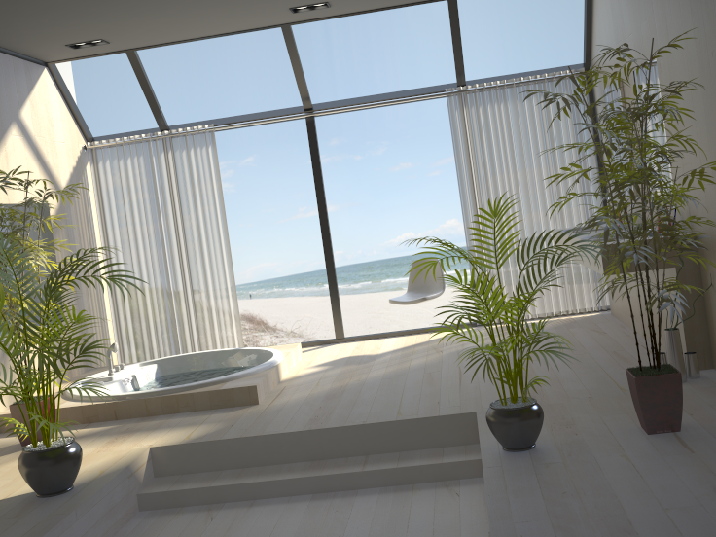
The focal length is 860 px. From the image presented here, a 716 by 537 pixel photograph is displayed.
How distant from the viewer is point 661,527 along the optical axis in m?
2.87

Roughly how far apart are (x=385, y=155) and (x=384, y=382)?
40.8 ft

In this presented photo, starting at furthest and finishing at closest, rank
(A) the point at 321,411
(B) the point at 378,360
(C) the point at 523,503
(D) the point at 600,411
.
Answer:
(B) the point at 378,360 → (A) the point at 321,411 → (D) the point at 600,411 → (C) the point at 523,503

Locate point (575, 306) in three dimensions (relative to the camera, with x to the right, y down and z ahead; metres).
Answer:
(1.86, 0.33, 7.41)

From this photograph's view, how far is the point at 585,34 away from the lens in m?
7.11

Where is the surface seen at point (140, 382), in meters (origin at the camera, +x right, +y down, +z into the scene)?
(-1.71, 0.89, 6.83)

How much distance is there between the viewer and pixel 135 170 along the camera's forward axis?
305 inches

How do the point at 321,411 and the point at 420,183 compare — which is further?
the point at 420,183

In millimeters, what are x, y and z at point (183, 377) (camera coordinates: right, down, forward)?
(-1399, 873, 6963)

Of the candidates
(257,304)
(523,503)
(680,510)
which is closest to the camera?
(680,510)

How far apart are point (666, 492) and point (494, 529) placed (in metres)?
0.66

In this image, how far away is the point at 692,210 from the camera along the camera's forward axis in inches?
192

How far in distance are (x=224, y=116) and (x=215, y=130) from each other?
394 inches

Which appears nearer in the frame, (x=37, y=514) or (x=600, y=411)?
(x=37, y=514)

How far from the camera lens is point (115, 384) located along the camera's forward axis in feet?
21.3

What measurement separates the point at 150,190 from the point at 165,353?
1482 mm

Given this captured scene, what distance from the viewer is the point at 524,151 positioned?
24.2 feet

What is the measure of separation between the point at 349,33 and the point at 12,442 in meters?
13.7

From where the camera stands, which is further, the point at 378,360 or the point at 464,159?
the point at 464,159

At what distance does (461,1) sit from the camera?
17.3 meters

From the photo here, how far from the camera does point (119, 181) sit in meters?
7.80

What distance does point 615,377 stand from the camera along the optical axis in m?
5.03

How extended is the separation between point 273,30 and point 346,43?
1534mm
